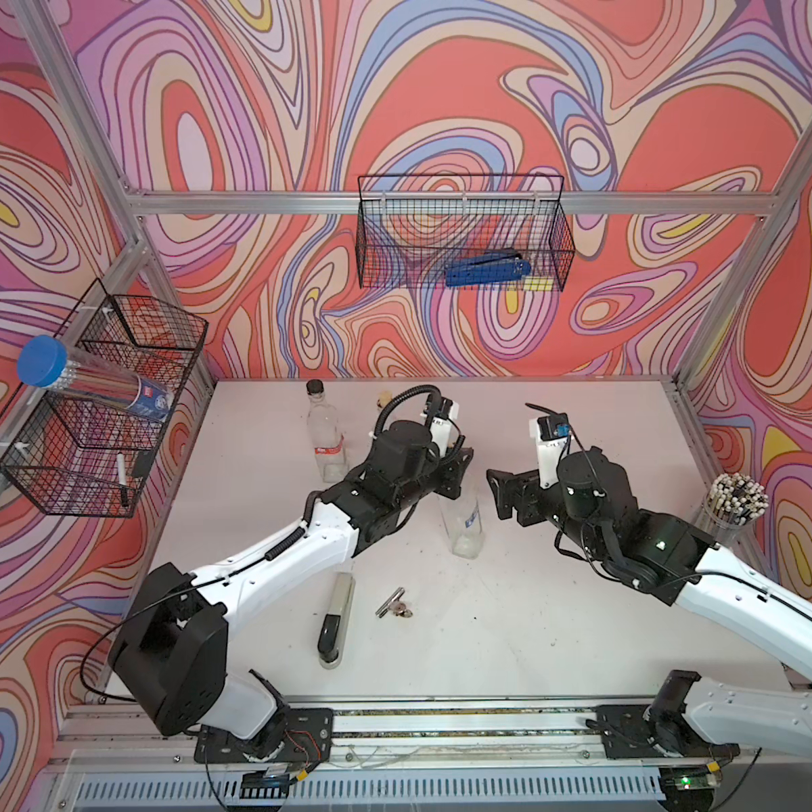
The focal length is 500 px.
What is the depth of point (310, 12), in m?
0.726
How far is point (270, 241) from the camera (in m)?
0.991
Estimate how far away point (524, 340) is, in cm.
119.1
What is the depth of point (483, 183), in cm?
91.7
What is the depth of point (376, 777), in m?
0.721
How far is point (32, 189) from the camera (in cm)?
70.9
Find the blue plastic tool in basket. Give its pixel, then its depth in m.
(511, 264), 0.879 m
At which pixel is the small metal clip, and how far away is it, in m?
(393, 603), 0.873 m
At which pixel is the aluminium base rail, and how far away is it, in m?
(335, 753), 0.745 m
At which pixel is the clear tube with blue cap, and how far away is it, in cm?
(44, 361), 63.3 cm
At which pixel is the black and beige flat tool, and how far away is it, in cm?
(331, 637), 79.6 cm
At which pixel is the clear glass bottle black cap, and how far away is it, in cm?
(321, 416), 89.0 cm
